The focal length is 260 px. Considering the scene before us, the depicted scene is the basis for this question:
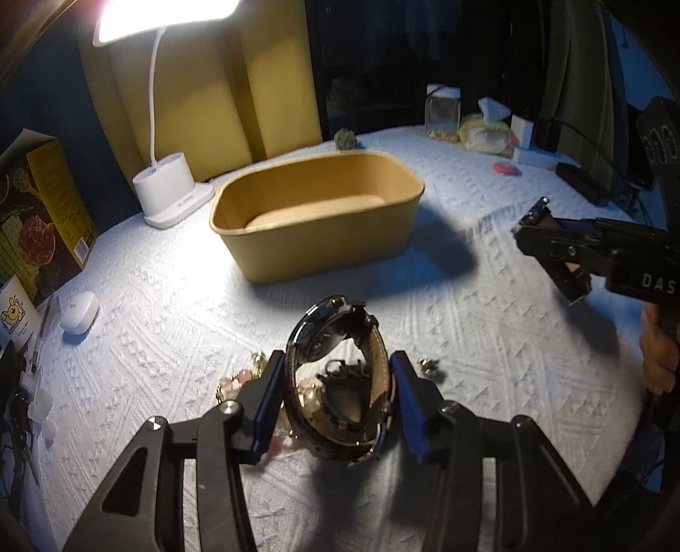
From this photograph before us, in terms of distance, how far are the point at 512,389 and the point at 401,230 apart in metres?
0.13

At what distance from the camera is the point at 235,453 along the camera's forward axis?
0.06m

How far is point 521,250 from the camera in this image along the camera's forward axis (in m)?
0.13

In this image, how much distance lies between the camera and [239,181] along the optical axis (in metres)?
0.22

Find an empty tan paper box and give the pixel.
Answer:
[318, 212]

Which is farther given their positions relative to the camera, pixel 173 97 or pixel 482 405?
pixel 173 97

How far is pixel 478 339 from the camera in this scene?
0.498 feet

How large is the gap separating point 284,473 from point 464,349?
0.13 m

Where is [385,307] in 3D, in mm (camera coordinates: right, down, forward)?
(34, 12, 177)

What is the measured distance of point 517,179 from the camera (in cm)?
30.3

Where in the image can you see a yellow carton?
[42,203]

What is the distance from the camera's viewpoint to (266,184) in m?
0.23

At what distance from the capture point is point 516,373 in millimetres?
131

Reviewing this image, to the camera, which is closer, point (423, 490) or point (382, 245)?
point (423, 490)

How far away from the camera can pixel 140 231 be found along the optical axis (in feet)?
0.97

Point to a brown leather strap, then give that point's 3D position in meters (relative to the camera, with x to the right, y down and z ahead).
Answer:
(381,368), at (0.020, 0.035, 0.111)

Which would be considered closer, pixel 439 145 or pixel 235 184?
pixel 235 184

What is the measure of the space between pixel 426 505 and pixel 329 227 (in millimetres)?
168

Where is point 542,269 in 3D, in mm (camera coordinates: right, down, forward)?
(190, -19, 184)

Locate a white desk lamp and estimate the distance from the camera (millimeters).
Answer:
[170,192], 300 millimeters

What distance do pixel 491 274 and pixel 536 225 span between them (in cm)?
7.4
